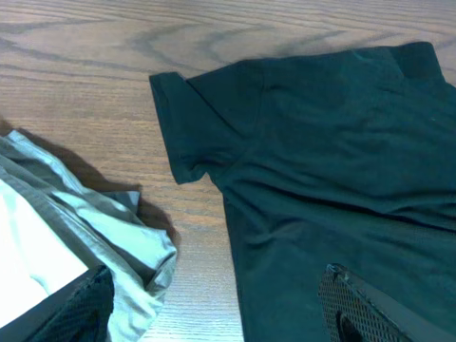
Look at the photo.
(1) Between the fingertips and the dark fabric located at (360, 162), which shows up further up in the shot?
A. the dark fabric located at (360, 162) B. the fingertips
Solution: A.
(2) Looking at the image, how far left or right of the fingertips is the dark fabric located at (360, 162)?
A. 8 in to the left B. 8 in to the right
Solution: B.
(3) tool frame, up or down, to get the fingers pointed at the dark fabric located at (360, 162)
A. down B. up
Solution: A.
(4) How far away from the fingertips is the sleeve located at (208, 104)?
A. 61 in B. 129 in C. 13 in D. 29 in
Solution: C.
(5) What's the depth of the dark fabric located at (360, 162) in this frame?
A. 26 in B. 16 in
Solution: B.
